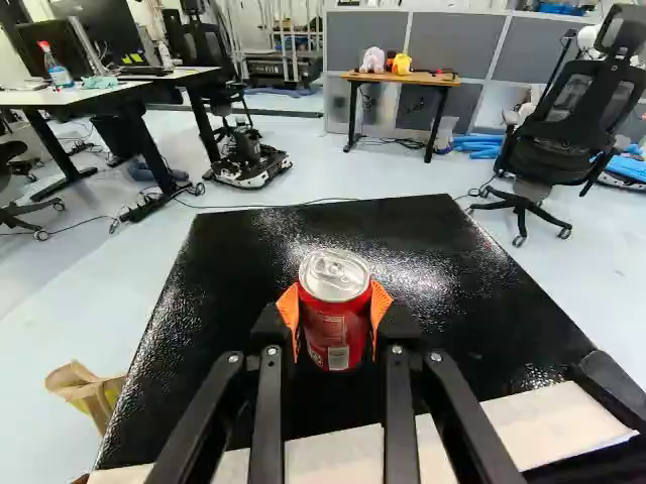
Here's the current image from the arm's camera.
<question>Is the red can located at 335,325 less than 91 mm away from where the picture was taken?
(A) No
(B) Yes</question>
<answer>A</answer>
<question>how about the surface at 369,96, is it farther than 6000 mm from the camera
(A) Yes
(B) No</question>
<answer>B</answer>
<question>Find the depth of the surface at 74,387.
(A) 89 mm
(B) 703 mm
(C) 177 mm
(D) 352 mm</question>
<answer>B</answer>
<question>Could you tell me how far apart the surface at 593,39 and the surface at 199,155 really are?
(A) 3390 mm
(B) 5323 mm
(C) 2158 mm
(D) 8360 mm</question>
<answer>A</answer>
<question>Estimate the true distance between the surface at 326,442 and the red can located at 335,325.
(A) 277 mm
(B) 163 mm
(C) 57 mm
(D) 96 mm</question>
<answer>D</answer>
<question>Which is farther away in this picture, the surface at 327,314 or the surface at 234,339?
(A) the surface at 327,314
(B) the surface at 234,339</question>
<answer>B</answer>
